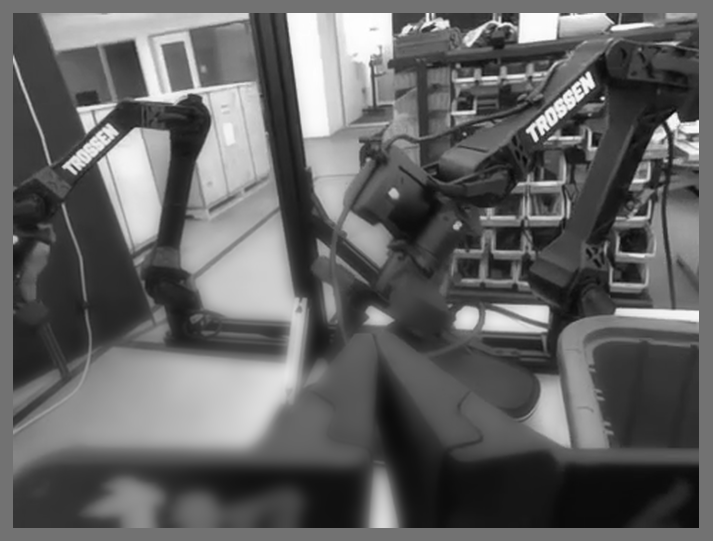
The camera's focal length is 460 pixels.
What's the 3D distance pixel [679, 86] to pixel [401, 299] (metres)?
Roughly 0.39 m
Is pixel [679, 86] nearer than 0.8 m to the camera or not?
Yes
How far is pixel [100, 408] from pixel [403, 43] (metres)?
Roughly 2.22 m
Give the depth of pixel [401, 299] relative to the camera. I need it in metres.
Roughly 0.47 m
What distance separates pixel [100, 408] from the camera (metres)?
Roughly 1.94 m
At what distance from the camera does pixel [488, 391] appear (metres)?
Roughly 0.58 m
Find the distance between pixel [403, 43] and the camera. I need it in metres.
Roughly 2.29 m
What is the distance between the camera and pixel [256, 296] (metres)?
Roughly 2.63 m
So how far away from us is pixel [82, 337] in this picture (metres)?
Roughly 2.27 m
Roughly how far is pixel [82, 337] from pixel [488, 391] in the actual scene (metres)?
Roughly 2.33 m
